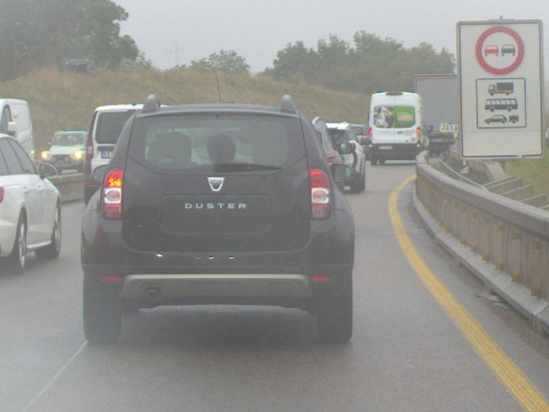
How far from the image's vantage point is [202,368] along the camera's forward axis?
49.4ft

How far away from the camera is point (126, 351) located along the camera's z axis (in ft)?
49.0

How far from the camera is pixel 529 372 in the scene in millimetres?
14028

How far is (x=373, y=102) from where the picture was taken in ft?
113

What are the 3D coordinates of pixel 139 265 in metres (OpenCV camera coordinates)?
(-0.86, 0.37, 14.97)

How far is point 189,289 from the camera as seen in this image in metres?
14.9

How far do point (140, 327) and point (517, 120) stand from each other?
64.8 ft

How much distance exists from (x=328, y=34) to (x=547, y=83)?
327cm

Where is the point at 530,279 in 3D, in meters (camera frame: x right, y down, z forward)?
(1.99, 0.57, 18.37)

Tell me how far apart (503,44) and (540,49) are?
54 centimetres

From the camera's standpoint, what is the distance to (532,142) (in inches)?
1349

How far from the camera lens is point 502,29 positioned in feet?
112

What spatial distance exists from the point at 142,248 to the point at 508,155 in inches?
781

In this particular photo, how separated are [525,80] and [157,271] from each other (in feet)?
65.6

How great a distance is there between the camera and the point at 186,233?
49.0 feet

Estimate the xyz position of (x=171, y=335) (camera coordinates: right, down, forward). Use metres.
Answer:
(-0.65, 0.81, 14.94)

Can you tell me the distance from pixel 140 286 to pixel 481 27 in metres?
20.0

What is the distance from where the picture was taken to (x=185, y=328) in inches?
589
